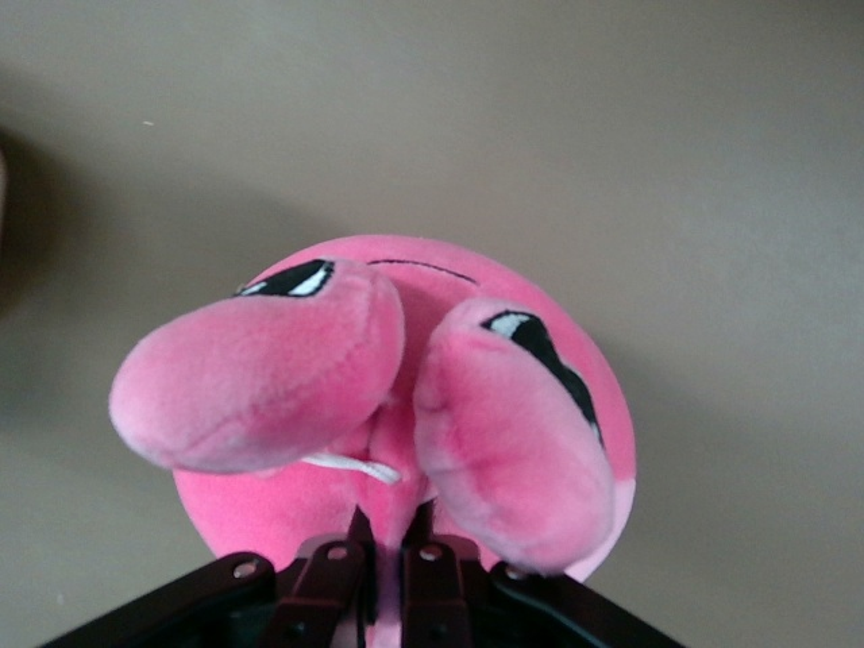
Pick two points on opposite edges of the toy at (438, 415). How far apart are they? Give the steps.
Physical size: about 13.5 cm
Edge pixels: (208, 543), (586, 334)
Size in the image = sqrt((586 - 208)^2 + (543 - 334)^2) = 432 px
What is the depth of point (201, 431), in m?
0.090
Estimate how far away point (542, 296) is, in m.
0.166
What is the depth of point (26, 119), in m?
0.383
